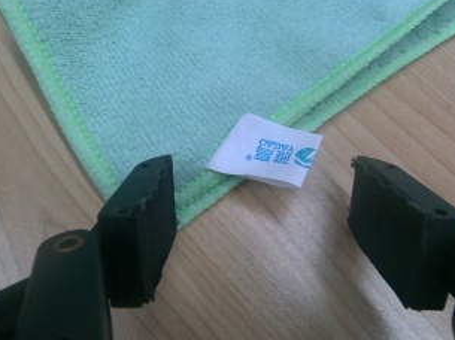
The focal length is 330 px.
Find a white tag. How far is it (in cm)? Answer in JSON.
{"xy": [267, 151], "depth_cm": 10.0}
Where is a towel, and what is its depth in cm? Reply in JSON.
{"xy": [161, 58], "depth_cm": 12.8}
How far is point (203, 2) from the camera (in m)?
0.139
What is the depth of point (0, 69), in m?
0.134
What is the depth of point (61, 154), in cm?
11.8
